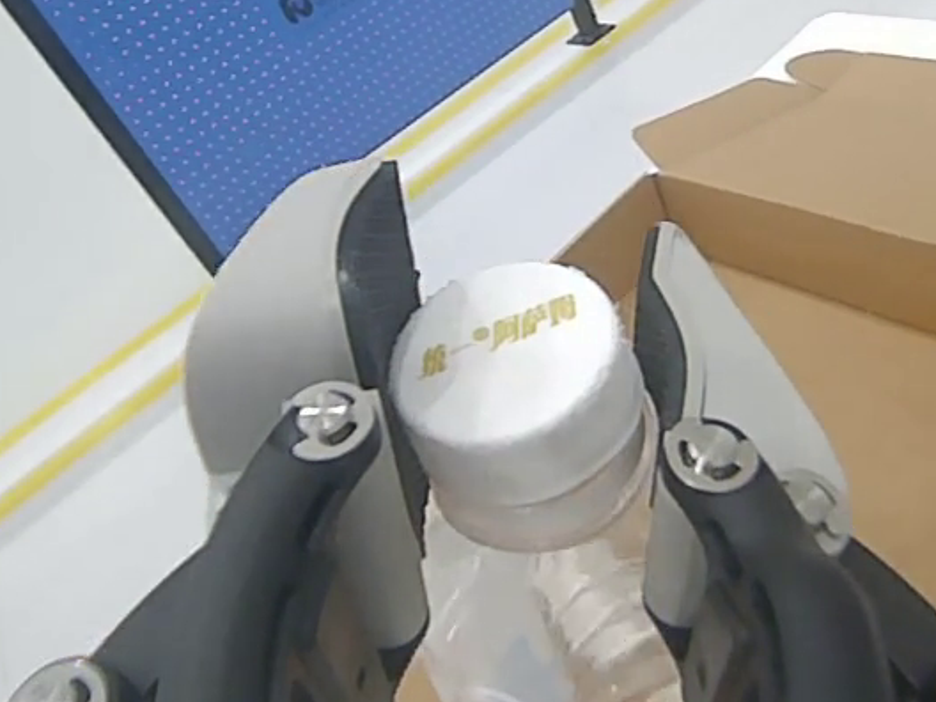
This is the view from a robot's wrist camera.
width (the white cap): 3.1 cm.
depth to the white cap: 11.4 cm.
